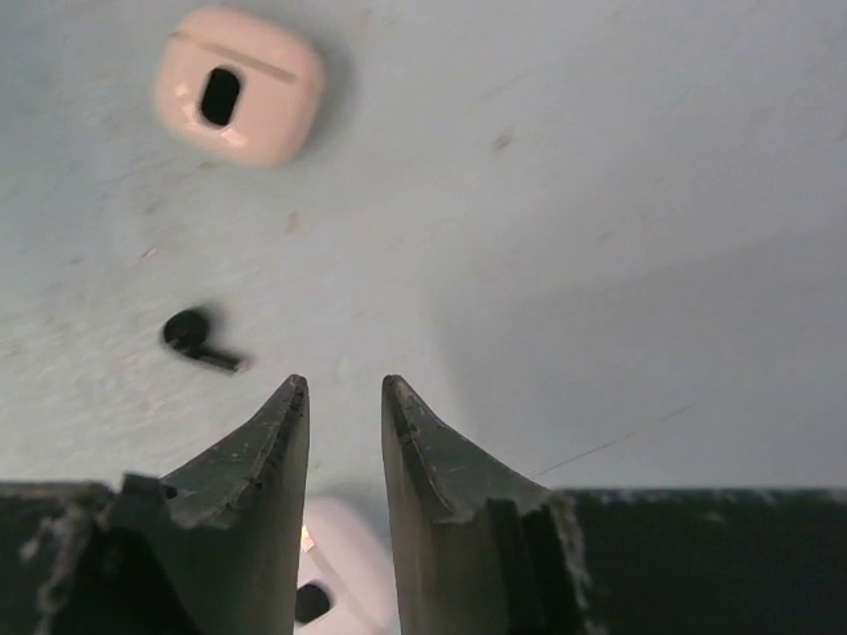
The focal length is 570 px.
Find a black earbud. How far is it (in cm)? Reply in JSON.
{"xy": [185, 331], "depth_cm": 20.5}
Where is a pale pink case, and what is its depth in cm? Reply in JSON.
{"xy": [240, 80], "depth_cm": 17.7}
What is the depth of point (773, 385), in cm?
19.0
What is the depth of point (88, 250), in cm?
21.4
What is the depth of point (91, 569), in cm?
3.5
